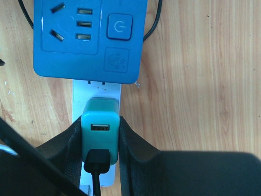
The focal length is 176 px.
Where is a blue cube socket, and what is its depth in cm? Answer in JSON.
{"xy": [88, 37], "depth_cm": 9.3}
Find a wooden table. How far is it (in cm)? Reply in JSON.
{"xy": [202, 81], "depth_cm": 18.1}
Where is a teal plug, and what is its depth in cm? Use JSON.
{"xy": [100, 118], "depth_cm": 11.5}
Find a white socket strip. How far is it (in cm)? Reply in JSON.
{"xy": [96, 92], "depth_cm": 14.9}
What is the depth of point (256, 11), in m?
0.167
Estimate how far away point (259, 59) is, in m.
0.175
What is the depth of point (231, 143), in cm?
19.2
